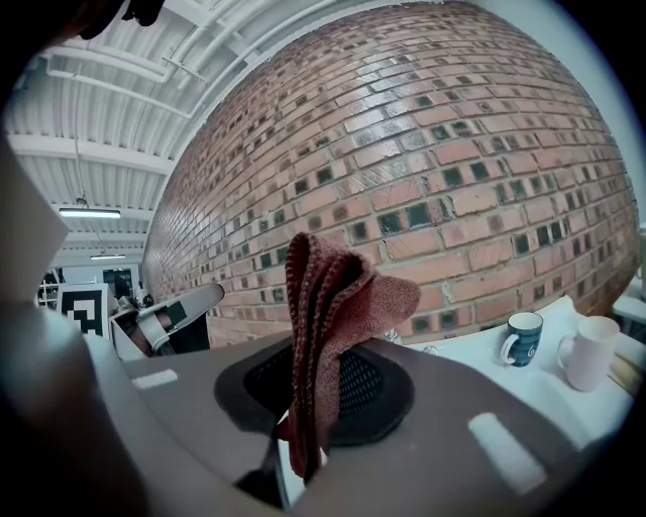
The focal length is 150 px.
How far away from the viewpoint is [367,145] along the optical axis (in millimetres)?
336

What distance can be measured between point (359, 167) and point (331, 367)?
1.336 ft

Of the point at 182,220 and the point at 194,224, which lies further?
the point at 182,220

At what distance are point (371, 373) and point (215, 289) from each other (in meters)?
0.196

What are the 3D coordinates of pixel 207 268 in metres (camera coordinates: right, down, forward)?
(-0.609, 0.066, 0.694)

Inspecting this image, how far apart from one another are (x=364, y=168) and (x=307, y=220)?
20.6cm

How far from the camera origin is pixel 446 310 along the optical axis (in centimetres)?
27.6

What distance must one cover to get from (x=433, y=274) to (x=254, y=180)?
633 millimetres

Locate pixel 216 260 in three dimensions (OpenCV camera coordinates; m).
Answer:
(-0.506, 0.021, 0.642)

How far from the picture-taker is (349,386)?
0.237ft

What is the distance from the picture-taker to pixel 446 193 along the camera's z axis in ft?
0.880

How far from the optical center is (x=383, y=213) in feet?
1.095

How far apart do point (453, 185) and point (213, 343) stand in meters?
1.272

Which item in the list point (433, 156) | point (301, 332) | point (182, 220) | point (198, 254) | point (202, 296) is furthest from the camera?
point (182, 220)

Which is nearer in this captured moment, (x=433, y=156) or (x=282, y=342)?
(x=282, y=342)

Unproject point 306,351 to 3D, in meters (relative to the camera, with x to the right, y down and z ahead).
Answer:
(-0.009, 0.054, 0.076)

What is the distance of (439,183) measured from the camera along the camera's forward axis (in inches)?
10.75

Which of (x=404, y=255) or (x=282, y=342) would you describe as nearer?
(x=282, y=342)

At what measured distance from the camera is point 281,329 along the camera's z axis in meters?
0.480

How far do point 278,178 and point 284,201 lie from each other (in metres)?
0.091

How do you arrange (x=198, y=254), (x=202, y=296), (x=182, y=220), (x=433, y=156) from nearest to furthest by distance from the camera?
(x=202, y=296) → (x=433, y=156) → (x=198, y=254) → (x=182, y=220)

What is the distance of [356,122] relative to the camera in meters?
0.342

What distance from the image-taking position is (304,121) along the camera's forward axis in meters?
0.413
